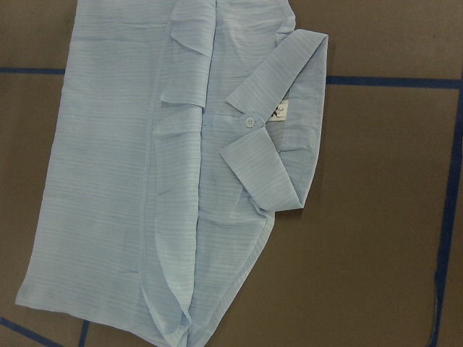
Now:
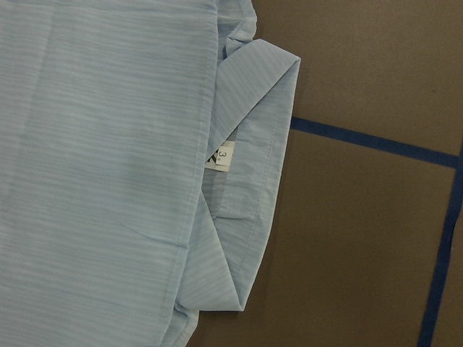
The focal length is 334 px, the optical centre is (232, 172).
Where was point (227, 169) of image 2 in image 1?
[285, 118]
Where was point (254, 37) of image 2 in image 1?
[294, 29]
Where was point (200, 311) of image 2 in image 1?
[275, 214]
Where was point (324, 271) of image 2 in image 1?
[361, 177]
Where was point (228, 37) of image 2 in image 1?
[276, 32]
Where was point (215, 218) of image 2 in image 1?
[279, 152]
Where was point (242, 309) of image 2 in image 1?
[302, 206]
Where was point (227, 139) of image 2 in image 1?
[283, 99]
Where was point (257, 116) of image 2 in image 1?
[302, 80]
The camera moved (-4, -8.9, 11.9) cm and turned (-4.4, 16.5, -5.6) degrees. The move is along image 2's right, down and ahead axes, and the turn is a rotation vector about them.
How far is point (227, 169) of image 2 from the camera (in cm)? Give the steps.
In image 1: (285, 118)
Lens distortion: small
With the camera's turn undone = (285, 118) rotated by (4.4, -16.5, 5.6) degrees = (195, 92)
Parallax in y = 92 − 169 = -77 px
Pixels from centre = 92 − 172 = -80 px
Depth = (focal length × move down − pixels from centre × move ahead) ÷ parallax = (334 × (-8.9) − (-80) × 11.9) ÷ (-77) = (-2972.6 − (-952)) ÷ (-77) = -2020.6 ÷ (-77) = 26.2 cm
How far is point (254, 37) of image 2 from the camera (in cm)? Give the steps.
In image 1: (294, 29)
Lens distortion: small
With the camera's turn undone = (294, 29) rotated by (4.4, -16.5, 5.6) degrees = (213, 3)
Parallax in x = 213 − 254 = -41 px
Pixels from centre = 213 − 232 = -19 px
Depth = (focal length × move right − pixels from centre × move ahead) ÷ parallax = (334 × (-4) − (-19) × 11.9) ÷ (-41) = (-1336 − (-226.1)) ÷ (-41) = -1109.9 ÷ (-41) = 27.1 cm
